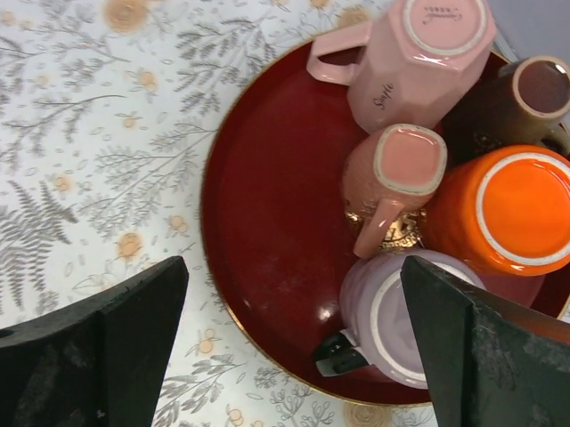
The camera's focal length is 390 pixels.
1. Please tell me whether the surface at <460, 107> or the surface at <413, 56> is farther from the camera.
The surface at <460, 107>, I'd say.
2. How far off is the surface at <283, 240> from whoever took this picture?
The depth is 12.6 inches.
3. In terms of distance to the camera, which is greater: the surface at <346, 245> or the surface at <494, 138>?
Looks like the surface at <346, 245>.
